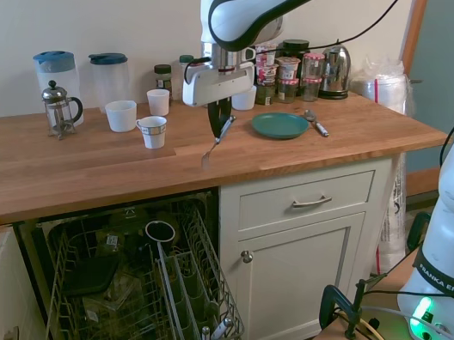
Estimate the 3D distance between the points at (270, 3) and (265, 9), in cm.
1.3
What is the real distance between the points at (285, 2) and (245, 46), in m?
0.10
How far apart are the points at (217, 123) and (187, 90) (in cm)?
12.5
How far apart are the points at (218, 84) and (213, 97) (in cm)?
3.0
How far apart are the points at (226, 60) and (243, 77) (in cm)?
9.9
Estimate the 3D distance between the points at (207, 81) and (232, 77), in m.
0.08
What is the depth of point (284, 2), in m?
0.53
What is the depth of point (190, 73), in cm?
71.0
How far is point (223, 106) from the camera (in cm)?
81.2
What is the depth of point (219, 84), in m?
0.76
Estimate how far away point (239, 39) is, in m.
0.58
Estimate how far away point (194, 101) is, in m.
0.72
